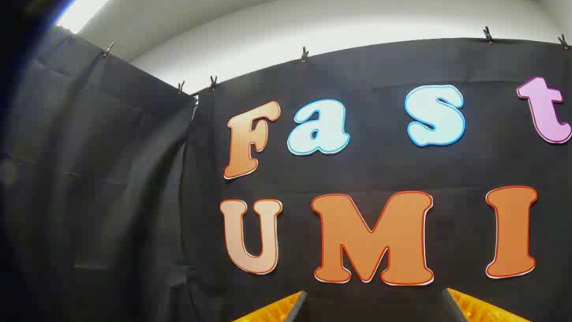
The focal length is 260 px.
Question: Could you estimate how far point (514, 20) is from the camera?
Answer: Approximately 26.7 inches.

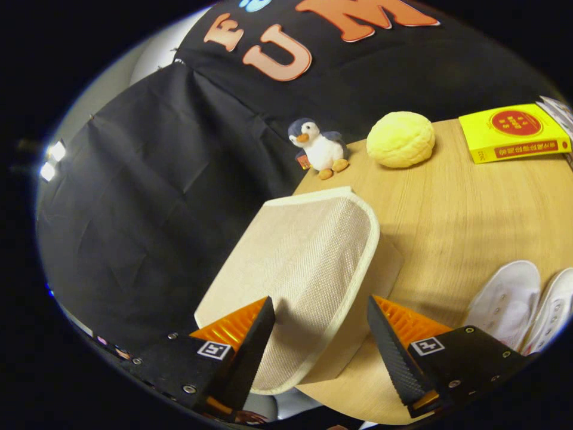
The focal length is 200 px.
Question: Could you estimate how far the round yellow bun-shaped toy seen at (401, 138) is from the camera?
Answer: Approximately 12.2 inches.

